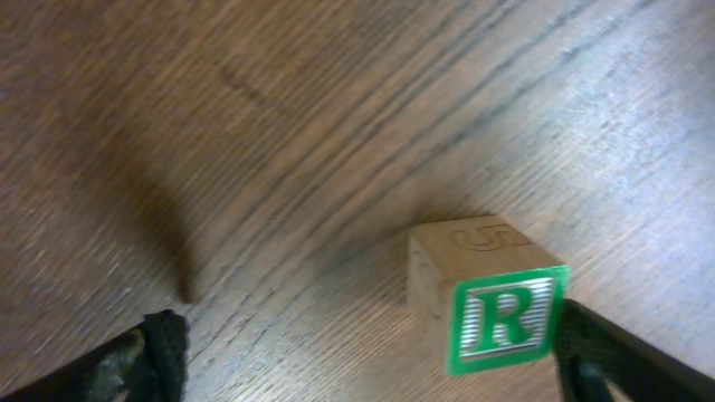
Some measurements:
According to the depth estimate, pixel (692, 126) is 11.7 centimetres from the camera.
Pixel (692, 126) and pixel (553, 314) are 8.4 centimetres apart.
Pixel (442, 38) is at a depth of 9.1 centimetres.
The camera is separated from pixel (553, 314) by 9.0 centimetres.
